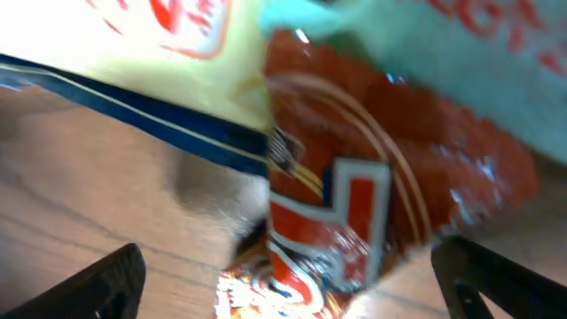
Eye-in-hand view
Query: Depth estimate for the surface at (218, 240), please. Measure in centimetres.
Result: 11.8 cm
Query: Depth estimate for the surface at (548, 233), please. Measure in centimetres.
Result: 8.4 cm
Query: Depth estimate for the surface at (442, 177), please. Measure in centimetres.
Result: 6.7 cm
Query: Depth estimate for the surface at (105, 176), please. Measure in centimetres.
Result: 11.8 cm
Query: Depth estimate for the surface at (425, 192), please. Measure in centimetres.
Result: 6.8 cm
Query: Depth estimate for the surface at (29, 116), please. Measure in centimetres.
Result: 11.3 cm
